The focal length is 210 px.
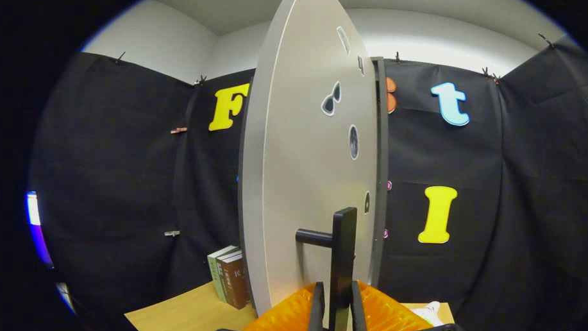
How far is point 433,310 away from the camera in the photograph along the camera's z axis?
469 mm

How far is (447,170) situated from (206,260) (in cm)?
148.2

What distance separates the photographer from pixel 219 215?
1.11 meters

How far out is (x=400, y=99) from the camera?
2.816ft

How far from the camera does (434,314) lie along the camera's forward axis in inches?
17.03

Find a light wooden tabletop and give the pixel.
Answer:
(183, 329)

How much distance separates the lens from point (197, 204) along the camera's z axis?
1.16 m

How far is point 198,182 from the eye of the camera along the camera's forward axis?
1166mm

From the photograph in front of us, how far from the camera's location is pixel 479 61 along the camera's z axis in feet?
2.32

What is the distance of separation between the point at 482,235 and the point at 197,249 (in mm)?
1623

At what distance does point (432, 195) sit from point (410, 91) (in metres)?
0.58

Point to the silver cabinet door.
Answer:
(299,165)

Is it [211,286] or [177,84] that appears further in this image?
[177,84]

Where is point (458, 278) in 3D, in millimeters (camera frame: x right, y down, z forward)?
(803, 634, 655)

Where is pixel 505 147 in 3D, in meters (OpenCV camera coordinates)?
(0.985, -0.154, 0.620)

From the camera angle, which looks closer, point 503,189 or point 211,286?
point 503,189

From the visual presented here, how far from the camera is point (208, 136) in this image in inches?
46.55

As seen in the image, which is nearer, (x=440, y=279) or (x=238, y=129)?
(x=440, y=279)

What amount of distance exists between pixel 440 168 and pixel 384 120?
59.7 cm
